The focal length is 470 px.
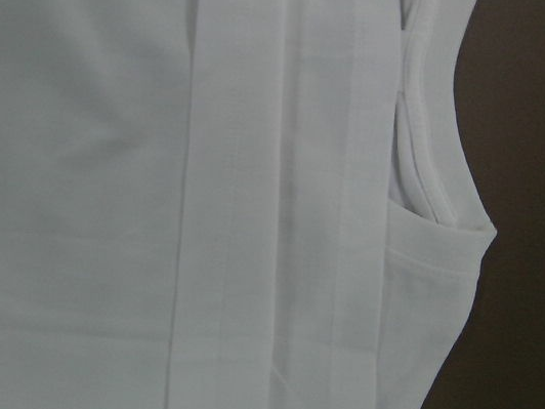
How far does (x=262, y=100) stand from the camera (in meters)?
0.22

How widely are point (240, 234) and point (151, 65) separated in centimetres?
8.8

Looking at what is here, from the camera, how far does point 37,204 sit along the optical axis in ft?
0.68

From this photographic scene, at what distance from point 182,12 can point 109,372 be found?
0.546 ft

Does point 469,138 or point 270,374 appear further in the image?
point 469,138

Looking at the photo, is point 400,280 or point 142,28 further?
point 400,280

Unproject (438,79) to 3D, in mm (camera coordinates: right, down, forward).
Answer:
(84, -63, 242)

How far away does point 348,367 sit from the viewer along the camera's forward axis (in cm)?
23.2

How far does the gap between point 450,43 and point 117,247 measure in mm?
192

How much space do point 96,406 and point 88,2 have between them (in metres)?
0.18

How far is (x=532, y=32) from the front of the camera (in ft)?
0.82

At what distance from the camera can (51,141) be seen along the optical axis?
0.681 feet

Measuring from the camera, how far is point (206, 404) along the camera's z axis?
8.61 inches

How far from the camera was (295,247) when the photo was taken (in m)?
0.23

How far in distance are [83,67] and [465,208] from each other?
7.70 inches

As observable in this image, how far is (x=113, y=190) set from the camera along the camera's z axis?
0.695ft

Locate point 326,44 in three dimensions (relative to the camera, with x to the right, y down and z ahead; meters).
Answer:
(0.026, -0.077, 0.227)

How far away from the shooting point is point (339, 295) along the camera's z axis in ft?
0.76

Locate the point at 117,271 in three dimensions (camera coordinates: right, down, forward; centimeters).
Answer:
(-7.0, 3.0, 21.1)

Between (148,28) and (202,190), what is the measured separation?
77 mm
